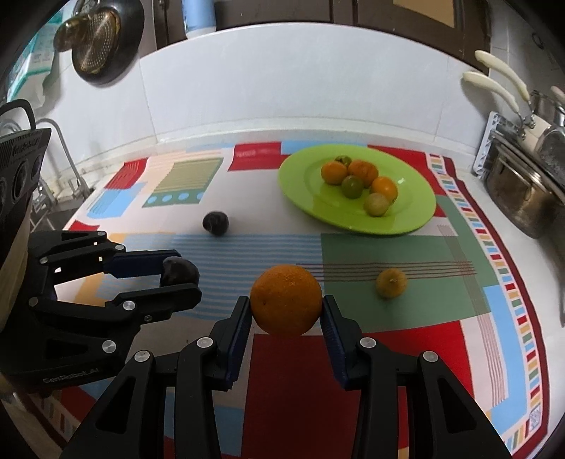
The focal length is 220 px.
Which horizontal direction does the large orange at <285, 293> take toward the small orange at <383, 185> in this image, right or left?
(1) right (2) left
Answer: 1
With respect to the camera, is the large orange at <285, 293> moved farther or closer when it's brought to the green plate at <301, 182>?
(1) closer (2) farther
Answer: 2
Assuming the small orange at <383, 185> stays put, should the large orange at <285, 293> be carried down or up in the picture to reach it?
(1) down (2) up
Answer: 2
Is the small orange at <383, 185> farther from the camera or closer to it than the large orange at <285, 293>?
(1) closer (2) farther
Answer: 2
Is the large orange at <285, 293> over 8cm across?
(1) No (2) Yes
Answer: 1
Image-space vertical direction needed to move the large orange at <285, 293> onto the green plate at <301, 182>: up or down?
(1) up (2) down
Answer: 1
